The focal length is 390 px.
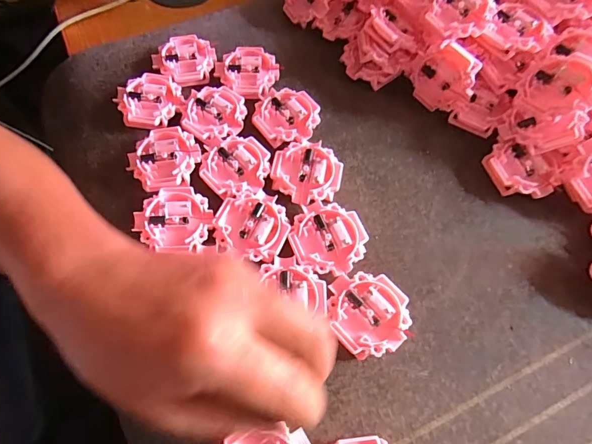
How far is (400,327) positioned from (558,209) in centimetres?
17.0

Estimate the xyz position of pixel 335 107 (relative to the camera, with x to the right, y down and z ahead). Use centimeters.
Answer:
(3.5, -10.3, 35.7)

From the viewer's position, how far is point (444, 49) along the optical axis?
0.327 m

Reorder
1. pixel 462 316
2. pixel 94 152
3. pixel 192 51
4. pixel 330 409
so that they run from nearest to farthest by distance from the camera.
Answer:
pixel 330 409
pixel 462 316
pixel 94 152
pixel 192 51

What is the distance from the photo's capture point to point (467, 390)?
10.21 inches

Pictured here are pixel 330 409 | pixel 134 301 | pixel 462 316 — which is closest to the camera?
pixel 134 301

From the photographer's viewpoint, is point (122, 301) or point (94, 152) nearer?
point (122, 301)

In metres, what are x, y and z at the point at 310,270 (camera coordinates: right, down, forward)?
(0.009, 0.033, 0.271)

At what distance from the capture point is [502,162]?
1.071 feet

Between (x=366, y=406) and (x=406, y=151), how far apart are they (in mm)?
200

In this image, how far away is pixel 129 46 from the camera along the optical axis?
35.7 centimetres

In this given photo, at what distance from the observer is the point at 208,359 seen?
0.143 meters

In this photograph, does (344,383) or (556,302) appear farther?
(556,302)

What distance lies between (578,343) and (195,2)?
0.449m

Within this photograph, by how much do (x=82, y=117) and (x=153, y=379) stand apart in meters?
0.267

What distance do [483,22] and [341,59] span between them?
0.115 m

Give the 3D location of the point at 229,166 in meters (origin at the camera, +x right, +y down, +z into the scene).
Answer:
(-0.052, -0.043, 0.300)

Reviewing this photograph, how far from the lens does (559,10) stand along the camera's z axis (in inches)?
13.17

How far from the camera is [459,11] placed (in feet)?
1.077

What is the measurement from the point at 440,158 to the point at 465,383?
172mm

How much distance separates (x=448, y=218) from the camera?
0.312 metres

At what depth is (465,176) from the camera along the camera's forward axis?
0.329 metres

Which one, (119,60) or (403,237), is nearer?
(403,237)
